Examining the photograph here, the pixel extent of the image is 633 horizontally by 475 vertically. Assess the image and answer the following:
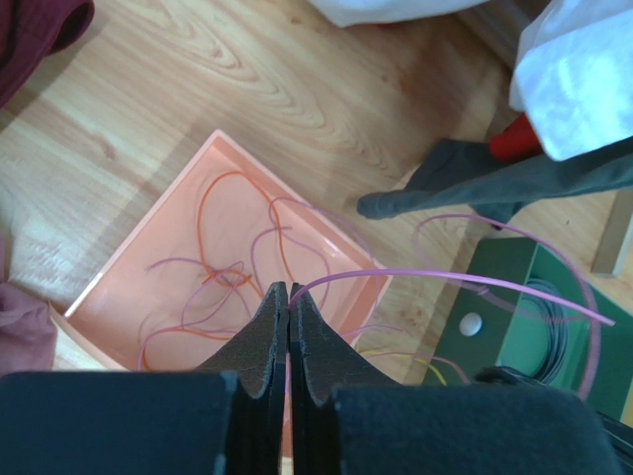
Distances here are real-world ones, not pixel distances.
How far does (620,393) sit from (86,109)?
1.824 ft

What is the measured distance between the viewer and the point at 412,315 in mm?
406

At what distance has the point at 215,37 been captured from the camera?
1.089 feet

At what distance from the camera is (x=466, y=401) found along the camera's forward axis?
0.106 ft

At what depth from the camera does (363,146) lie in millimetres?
388

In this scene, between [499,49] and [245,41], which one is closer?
[245,41]

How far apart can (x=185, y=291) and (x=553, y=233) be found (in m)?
0.406

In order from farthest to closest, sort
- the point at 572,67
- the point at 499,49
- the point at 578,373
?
the point at 578,373, the point at 499,49, the point at 572,67

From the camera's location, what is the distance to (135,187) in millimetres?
303

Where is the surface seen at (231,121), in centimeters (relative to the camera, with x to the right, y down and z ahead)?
(-6.8, -9.1, 33.5)

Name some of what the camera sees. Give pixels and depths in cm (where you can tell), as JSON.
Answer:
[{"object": "salmon tray", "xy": [235, 223], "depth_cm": 33.2}, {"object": "thin pink cable", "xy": [458, 279]}]

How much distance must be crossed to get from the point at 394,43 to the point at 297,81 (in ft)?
0.364

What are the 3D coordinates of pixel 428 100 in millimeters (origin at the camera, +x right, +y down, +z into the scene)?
(108, -132, 421)

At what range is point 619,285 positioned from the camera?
0.541 m

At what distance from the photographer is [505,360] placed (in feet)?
1.483

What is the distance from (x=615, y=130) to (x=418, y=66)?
251 millimetres

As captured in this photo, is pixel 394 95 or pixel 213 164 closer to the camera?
pixel 213 164

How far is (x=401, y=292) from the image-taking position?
40.1cm
